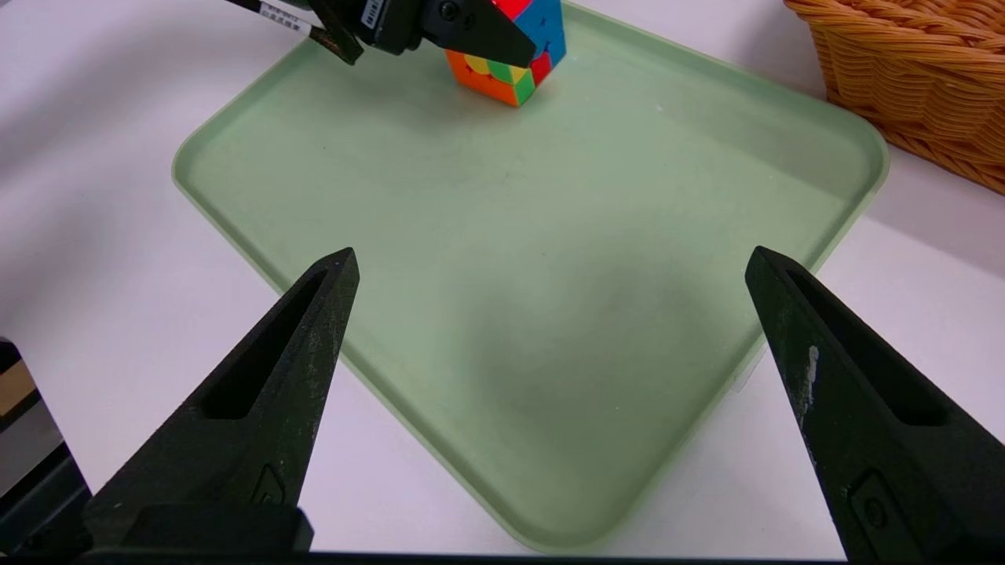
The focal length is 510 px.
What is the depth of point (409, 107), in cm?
34.8
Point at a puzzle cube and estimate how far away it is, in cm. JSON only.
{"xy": [507, 83], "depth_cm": 31.1}
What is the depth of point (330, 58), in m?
0.390
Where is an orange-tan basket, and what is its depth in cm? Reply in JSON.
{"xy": [912, 52], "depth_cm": 19.0}
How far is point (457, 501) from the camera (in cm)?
23.0
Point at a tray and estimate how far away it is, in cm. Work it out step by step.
Location: (553, 222)
Endpoints: (359, 376), (686, 49)
Size in the image = √((686 − 359)² + (376 − 49)²) = 462 px
True size ≈ 27.2 cm
Depth = focal length × true size / size in the image = 510 × 27.2 / 462 = 30.0 cm
